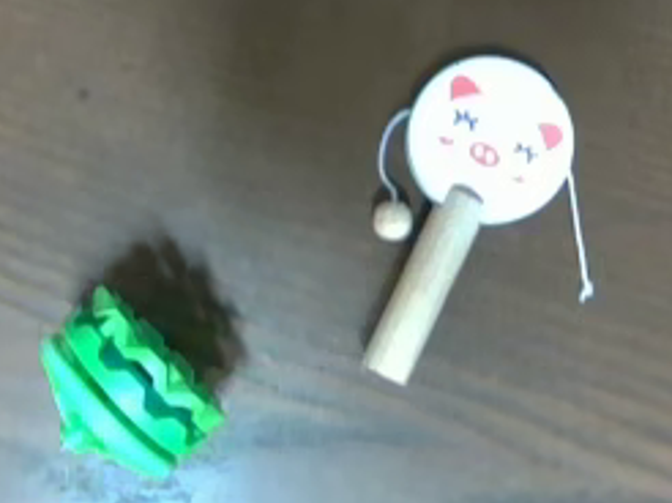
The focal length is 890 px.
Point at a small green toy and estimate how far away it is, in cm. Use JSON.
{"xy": [143, 416], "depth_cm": 22.6}
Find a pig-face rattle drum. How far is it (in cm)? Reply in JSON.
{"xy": [487, 116], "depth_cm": 26.9}
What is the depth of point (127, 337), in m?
0.233
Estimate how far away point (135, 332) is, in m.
0.237
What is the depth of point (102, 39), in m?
0.282
